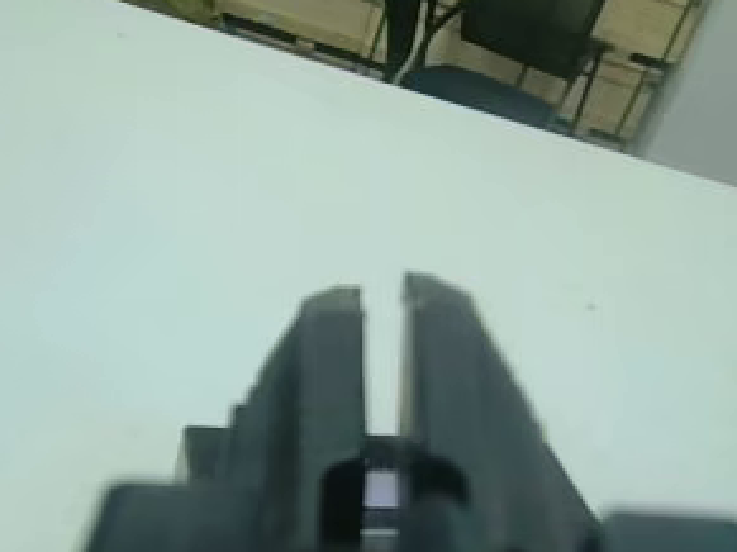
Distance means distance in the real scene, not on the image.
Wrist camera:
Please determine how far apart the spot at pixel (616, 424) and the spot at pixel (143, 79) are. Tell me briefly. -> About 39.7 centimeters, straight-line.
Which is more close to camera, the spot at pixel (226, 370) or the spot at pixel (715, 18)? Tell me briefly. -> The spot at pixel (226, 370), by the look of it.
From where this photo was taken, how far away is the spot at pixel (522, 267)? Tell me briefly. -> Somewhere near 42.1 centimeters.
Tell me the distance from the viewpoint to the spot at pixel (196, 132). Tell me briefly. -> About 47.0 centimeters from the camera.
